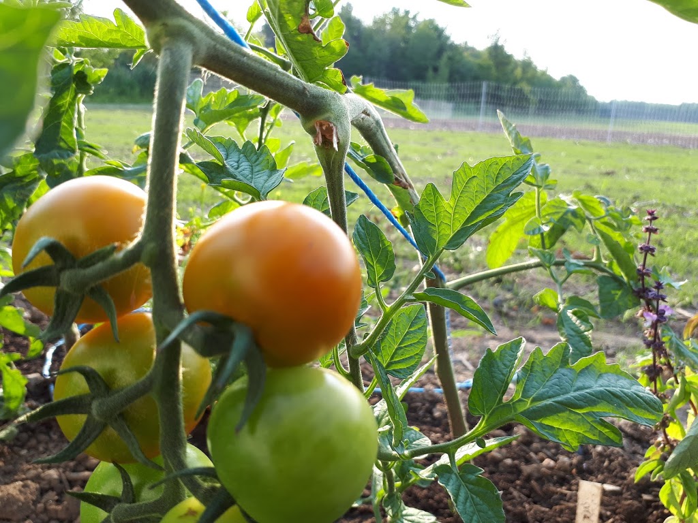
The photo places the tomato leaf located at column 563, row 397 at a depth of 47 centimetres.
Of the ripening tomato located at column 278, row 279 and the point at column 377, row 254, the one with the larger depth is the point at column 377, row 254.
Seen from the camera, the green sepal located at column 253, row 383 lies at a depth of 30 centimetres.
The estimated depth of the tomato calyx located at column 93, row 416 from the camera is 34 centimetres.
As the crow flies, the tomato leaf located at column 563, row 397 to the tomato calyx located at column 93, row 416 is 25 centimetres.
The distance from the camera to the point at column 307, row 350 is 32 centimetres.
